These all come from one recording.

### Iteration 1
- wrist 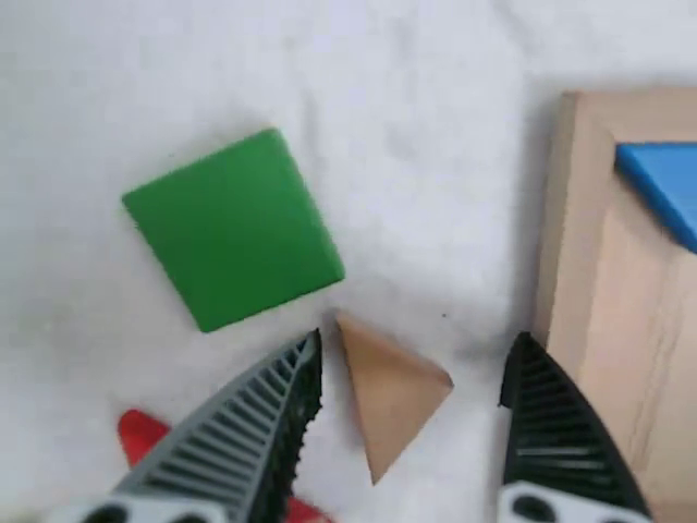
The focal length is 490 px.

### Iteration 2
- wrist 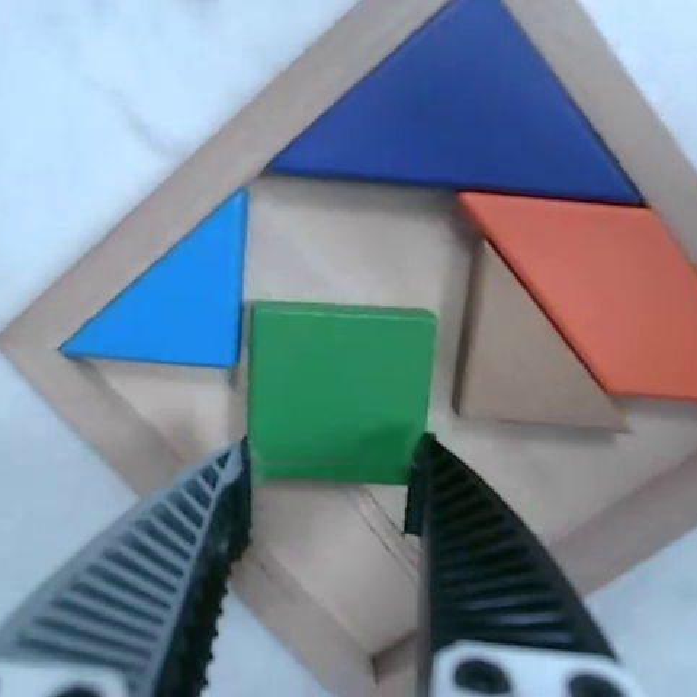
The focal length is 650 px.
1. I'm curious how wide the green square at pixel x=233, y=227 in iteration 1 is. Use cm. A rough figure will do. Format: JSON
{"estimate_cm": 4}
